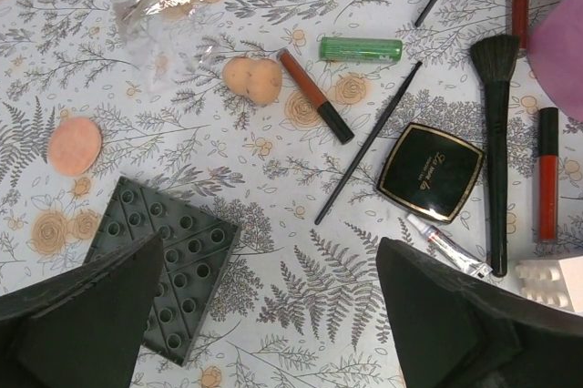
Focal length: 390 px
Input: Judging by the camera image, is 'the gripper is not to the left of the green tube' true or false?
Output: false
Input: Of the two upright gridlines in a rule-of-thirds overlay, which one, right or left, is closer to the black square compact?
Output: right
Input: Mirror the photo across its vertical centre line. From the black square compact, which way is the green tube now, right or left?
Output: right
